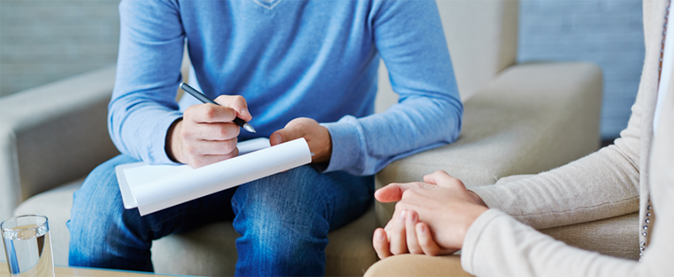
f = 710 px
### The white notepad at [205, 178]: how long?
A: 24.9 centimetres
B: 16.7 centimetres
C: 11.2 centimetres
A

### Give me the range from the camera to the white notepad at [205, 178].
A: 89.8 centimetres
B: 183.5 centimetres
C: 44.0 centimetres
A

